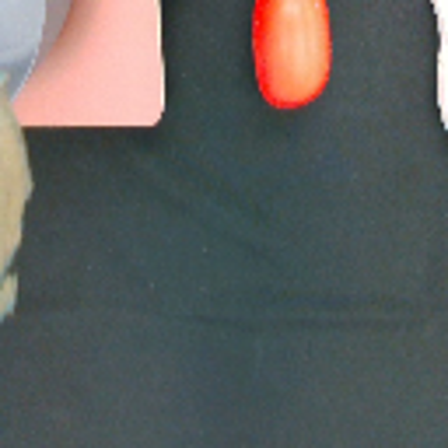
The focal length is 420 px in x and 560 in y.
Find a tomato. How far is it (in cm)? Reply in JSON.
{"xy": [292, 50], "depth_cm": 27.0}
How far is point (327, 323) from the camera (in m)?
0.39
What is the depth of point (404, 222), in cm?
35.9
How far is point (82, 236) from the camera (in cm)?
34.9
